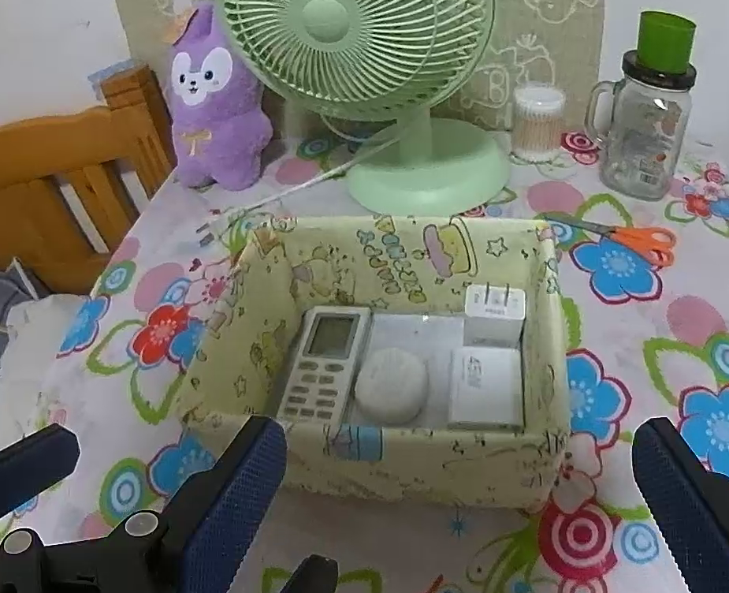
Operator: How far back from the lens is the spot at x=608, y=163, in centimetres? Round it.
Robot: 43
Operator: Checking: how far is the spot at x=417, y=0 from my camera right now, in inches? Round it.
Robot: 10
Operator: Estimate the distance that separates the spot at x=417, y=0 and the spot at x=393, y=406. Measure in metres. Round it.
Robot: 0.26
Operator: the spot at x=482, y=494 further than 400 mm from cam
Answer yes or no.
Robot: No.
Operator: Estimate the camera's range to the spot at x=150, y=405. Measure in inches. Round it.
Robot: 15
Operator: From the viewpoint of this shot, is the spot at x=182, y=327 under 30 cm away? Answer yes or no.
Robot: No.
